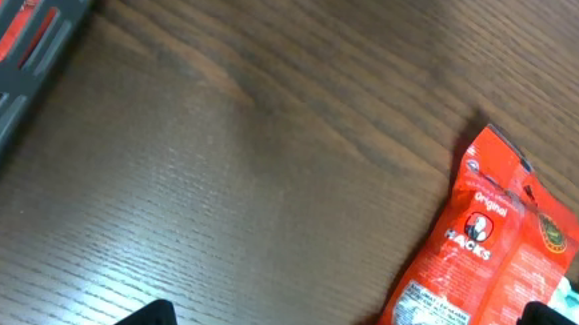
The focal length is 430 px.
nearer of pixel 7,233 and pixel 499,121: Pixel 7,233.
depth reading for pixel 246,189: 260 mm.
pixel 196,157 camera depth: 255 mm.
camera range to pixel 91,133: 247 mm.
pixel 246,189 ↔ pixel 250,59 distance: 76 mm.
